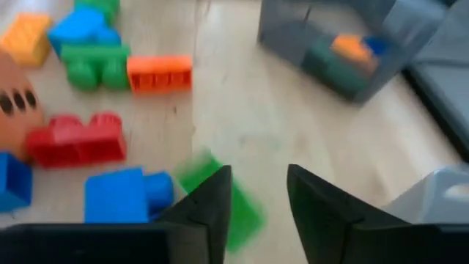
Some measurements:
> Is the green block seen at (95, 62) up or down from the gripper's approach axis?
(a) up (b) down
a
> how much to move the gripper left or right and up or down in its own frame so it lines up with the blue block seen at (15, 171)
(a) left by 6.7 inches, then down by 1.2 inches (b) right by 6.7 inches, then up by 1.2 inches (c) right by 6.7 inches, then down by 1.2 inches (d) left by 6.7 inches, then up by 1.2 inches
a
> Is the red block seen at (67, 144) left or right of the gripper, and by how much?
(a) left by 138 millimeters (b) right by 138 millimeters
a
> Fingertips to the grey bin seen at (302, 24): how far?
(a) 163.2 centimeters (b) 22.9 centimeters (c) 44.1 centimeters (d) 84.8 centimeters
b
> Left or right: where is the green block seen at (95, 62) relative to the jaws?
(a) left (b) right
a
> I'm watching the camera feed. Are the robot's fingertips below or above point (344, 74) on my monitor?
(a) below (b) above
a
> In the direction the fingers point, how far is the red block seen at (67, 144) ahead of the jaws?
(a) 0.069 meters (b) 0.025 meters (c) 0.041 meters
a
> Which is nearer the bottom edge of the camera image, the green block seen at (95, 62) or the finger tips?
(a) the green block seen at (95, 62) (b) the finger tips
b
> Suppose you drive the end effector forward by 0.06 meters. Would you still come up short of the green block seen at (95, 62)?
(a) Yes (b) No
a
